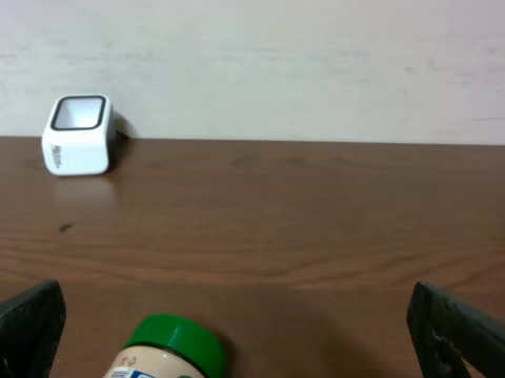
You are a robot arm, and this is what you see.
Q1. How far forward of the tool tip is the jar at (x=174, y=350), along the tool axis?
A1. It's 7 cm.

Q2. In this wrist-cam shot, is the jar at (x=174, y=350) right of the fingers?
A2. nope

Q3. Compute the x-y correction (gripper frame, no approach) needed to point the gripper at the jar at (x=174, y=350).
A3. It's 3 cm left and 9 cm down in the gripper's frame.

